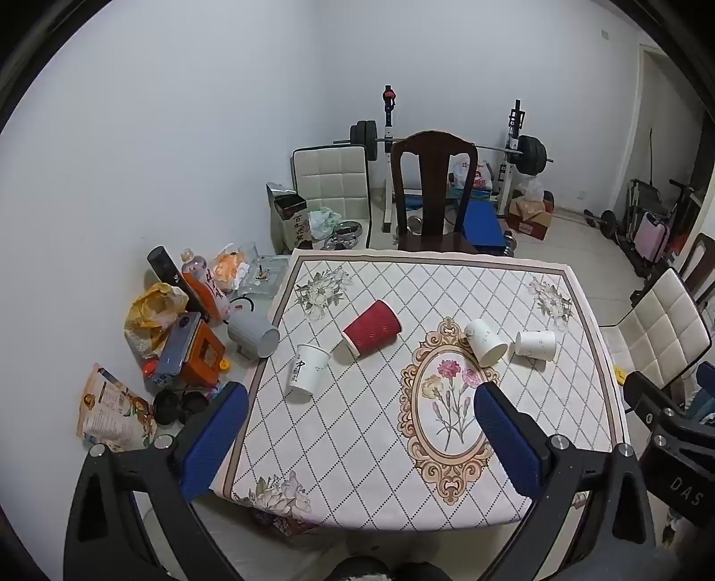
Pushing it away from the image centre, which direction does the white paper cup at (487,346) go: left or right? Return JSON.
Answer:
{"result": "right"}
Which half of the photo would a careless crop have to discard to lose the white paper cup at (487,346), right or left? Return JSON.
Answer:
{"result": "right"}
